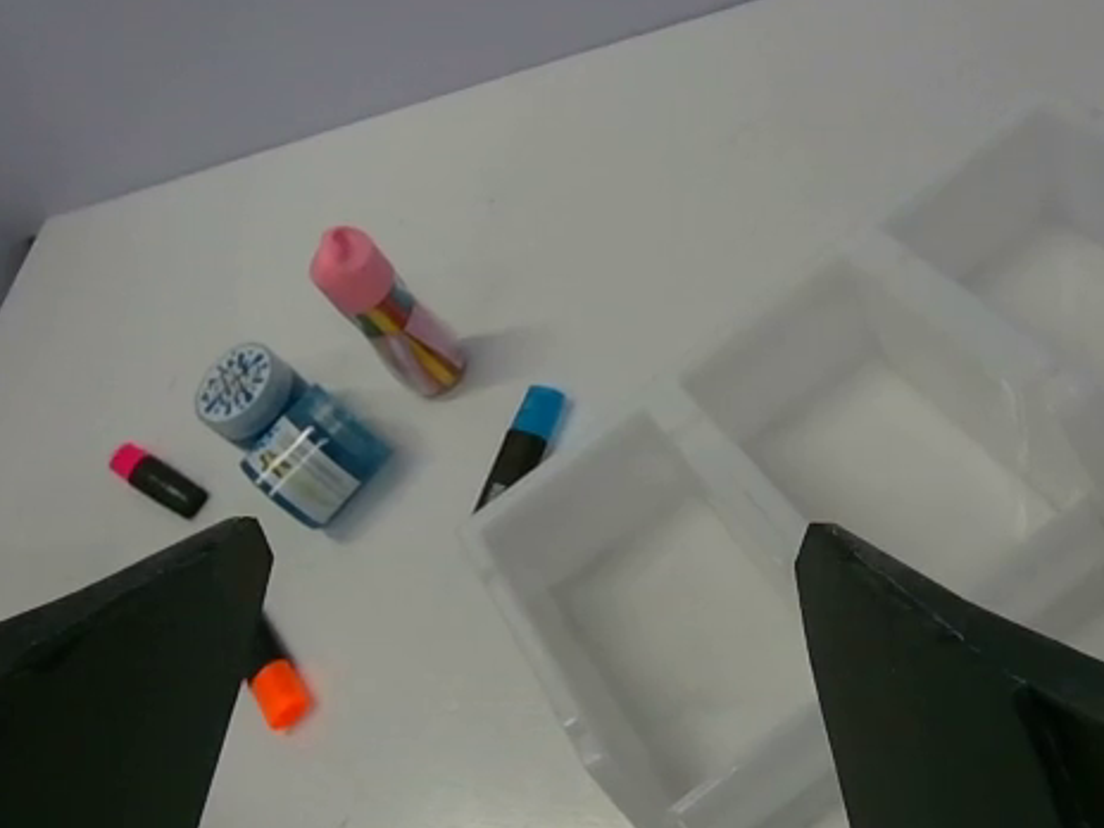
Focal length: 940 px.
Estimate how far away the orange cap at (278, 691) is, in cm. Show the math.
Real span ≈ 3.7 cm
Opposite edges: (263, 669), (299, 723)
Span in the image = √((299 - 263)² + (723 - 669)²) = 65 px
Distance from the camera = focal length · real span / span in the image = 940 · 3.7 / 65 = 53.5 cm
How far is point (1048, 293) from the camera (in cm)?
47.7
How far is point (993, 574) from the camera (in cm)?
37.7
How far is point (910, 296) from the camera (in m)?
0.416
